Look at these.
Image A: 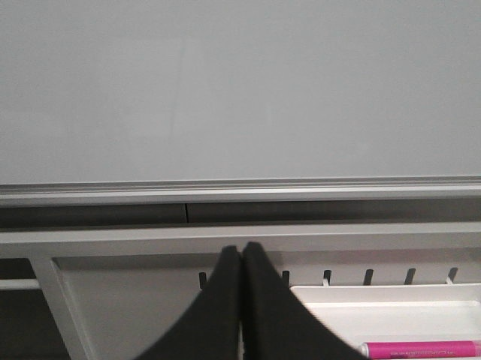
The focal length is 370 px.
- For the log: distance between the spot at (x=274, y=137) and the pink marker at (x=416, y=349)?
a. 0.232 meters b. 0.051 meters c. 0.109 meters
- a
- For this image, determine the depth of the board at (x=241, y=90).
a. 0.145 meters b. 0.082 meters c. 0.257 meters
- c
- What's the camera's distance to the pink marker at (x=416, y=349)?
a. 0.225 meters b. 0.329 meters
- b
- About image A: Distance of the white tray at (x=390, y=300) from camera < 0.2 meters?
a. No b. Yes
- a
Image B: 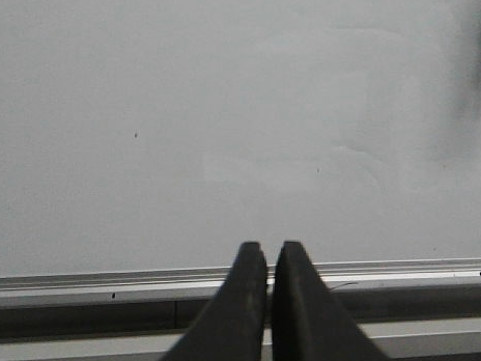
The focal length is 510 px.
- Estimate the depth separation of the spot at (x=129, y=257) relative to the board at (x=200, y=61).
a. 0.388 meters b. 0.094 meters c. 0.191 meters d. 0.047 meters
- d
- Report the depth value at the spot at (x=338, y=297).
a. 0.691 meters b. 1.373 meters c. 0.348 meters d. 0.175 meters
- c
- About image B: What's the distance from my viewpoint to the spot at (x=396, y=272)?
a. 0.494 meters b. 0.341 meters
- b
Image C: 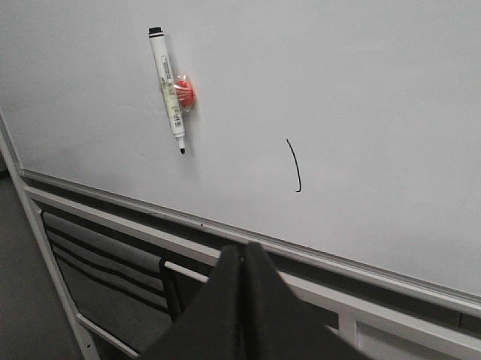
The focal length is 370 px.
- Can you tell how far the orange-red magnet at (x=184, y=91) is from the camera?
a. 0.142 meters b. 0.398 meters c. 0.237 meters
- b
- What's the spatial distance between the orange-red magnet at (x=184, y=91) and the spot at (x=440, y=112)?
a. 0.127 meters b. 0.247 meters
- b
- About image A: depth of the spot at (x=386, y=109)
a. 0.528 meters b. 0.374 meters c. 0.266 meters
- c
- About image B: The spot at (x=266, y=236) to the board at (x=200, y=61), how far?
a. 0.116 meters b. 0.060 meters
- a
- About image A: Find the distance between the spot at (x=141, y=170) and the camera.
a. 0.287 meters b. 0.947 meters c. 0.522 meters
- a
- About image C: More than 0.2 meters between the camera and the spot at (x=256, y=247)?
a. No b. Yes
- a
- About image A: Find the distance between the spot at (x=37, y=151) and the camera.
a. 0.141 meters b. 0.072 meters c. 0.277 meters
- c
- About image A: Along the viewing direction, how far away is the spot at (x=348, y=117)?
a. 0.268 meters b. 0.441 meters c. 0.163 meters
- a
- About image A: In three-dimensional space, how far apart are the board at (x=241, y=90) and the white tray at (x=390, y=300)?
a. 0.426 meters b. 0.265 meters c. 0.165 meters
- b
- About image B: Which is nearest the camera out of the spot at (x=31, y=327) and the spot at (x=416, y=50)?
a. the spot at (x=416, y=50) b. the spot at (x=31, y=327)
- a
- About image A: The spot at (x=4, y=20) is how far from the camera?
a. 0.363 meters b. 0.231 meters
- b
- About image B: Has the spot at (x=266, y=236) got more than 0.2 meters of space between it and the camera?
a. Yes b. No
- a
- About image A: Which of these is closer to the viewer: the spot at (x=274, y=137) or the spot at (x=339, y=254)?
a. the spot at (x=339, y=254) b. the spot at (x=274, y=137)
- b
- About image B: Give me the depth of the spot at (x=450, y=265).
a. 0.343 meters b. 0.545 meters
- a
